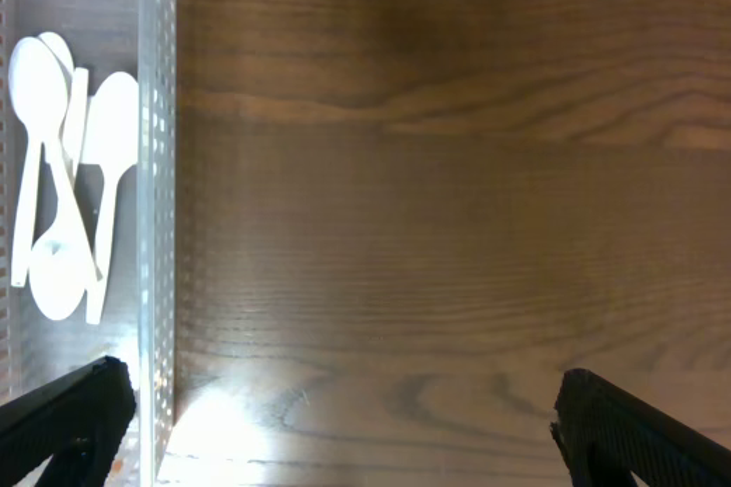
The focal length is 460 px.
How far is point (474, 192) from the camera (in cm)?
34.0
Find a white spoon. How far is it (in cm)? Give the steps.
Location: (112, 121)
Edges: (91, 323), (118, 73)
Apparent size = sqrt((118 - 91)^2 + (323 - 73)^2) = 251 px
Physical size: about 17.0 cm
Depth = focal length * physical size / apparent size = 460 * 17.0 / 251 = 31.2 cm
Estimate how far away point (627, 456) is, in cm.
7.4
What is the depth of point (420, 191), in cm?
33.5
